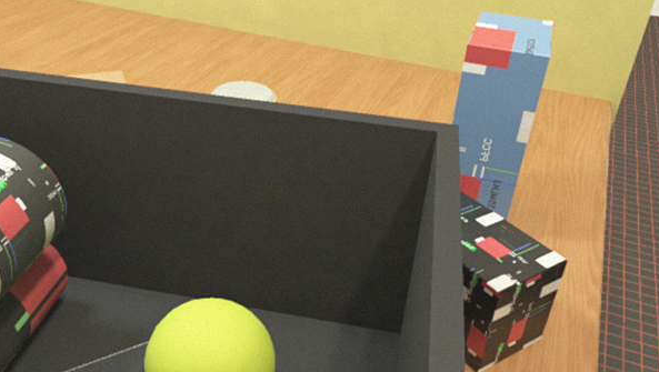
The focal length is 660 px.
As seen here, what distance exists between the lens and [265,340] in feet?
1.235

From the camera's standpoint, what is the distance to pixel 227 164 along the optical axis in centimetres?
43.3

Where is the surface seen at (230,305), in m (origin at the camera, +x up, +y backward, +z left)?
(-0.070, -0.379, 0.058)

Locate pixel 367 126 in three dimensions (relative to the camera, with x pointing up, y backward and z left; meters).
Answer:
(0.037, -0.403, -0.023)

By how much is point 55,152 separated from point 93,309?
4.77 inches

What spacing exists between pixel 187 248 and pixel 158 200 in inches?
1.70

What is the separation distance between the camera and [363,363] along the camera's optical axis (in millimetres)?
458

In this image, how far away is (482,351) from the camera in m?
0.451

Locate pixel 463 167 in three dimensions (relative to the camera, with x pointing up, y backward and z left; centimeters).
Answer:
(1.6, -58.3, -11.7)

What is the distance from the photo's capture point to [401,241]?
0.443 m

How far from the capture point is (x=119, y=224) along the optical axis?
1.555 feet

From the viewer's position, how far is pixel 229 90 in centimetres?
51.6

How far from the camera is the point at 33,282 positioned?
429 millimetres

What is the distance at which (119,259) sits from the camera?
0.491 m
